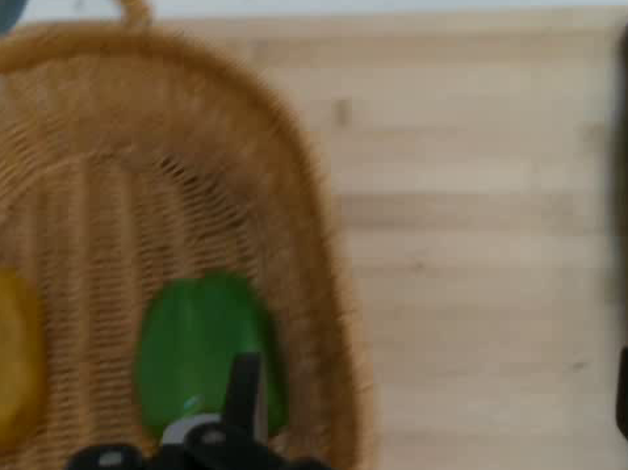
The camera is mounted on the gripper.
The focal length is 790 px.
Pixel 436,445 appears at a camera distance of 0.398 metres.
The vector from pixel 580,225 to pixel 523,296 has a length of 0.054 metres.
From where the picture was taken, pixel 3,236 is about 0.459 metres away.
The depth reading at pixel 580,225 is 0.447 metres.
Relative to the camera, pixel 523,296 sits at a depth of 0.430 metres.
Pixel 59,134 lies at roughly 0.475 metres from the camera.
